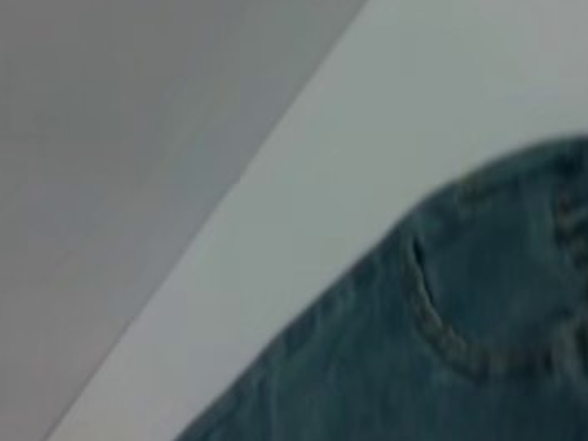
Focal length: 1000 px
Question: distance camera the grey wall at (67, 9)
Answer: 16.4 inches.

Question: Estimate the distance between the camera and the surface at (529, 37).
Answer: 13.1 inches.

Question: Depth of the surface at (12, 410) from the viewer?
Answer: 25.7 inches.

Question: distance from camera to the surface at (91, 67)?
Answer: 17.4 inches.

